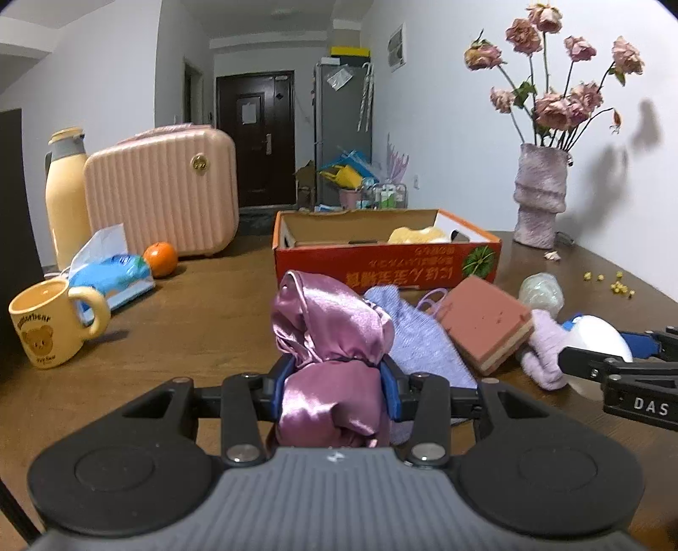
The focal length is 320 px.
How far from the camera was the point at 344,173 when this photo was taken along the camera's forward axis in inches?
102.95

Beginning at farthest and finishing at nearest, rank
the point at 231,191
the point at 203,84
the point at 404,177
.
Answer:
the point at 203,84 → the point at 404,177 → the point at 231,191

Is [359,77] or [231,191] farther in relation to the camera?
[359,77]

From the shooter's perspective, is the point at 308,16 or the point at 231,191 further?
the point at 308,16

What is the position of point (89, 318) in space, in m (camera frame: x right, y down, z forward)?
(-0.311, 0.045, 0.307)

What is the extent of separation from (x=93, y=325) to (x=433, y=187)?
171.5cm

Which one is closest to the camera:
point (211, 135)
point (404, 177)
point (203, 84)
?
point (211, 135)

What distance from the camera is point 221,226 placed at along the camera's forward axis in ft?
1.74

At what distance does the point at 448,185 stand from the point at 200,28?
3782 mm

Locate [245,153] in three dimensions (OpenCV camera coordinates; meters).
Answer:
(-1.372, -1.931, 4.314)

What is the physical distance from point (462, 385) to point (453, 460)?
190mm

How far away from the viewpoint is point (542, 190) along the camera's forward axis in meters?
0.57

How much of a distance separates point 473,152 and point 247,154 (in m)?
3.89

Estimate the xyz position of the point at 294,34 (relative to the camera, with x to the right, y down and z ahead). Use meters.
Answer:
(-0.597, -3.480, 3.414)

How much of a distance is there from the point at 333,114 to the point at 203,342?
2.93 metres

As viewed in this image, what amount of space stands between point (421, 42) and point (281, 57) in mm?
3167

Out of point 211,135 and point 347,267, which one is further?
point 211,135

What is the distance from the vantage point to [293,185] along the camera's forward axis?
15.284 feet

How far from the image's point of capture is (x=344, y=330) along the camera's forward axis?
13.4 cm

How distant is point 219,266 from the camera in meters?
0.51

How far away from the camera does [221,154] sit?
48.4 cm

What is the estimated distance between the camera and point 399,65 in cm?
187.5

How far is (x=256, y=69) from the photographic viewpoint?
147.22 inches
